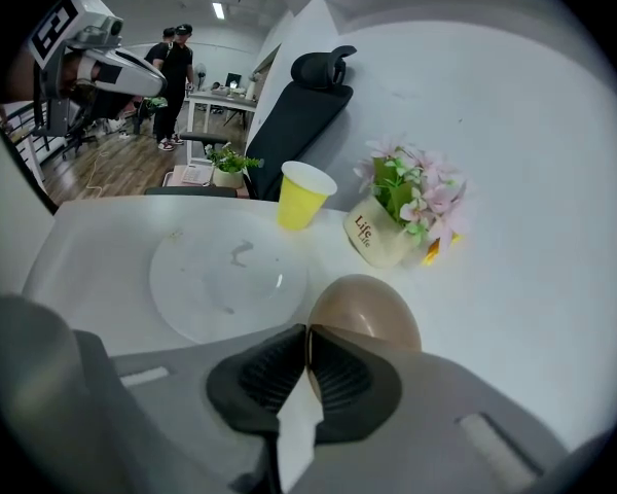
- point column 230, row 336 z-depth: 0.11 meters
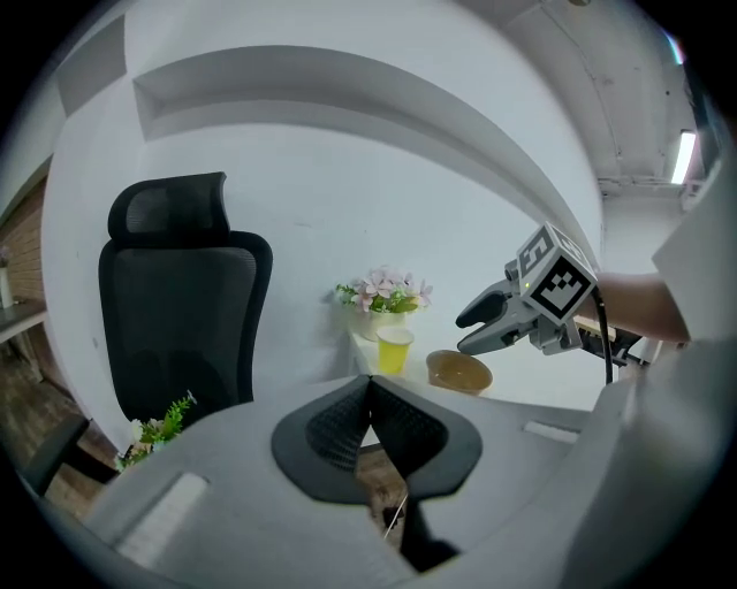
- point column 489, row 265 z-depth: 0.68 meters
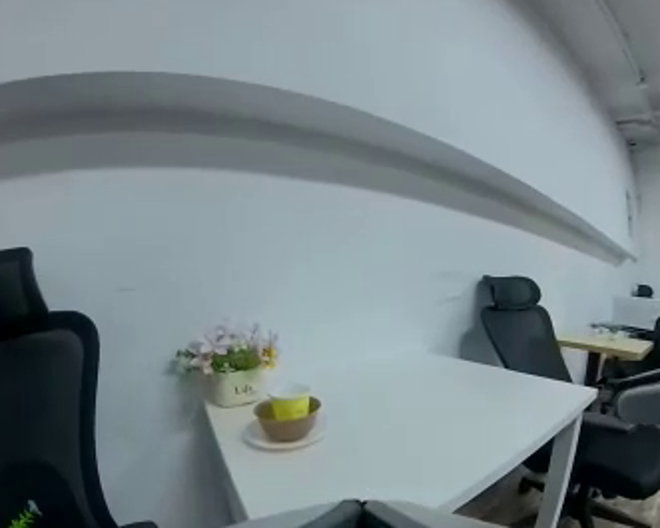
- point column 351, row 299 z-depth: 0.93 meters
